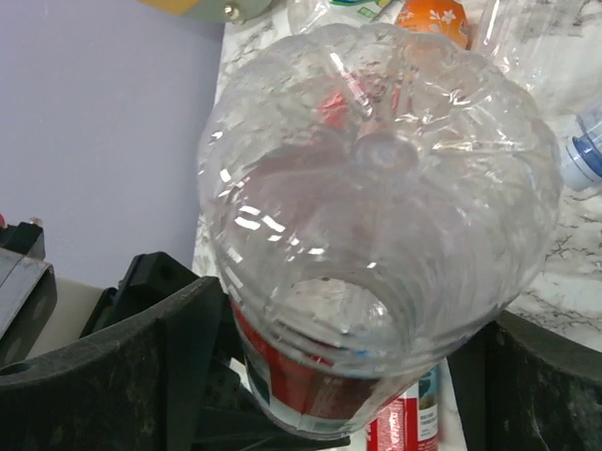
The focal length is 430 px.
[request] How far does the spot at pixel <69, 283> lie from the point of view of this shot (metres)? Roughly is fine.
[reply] 0.20 m.
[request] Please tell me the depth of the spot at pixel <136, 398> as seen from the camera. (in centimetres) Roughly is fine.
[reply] 9 cm.
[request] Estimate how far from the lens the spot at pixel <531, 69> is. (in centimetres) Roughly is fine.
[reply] 32 cm.
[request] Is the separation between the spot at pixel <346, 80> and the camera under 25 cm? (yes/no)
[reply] Yes.
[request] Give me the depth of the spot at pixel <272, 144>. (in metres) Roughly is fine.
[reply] 0.10 m.
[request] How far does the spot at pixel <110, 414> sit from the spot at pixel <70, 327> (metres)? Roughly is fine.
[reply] 0.14 m.
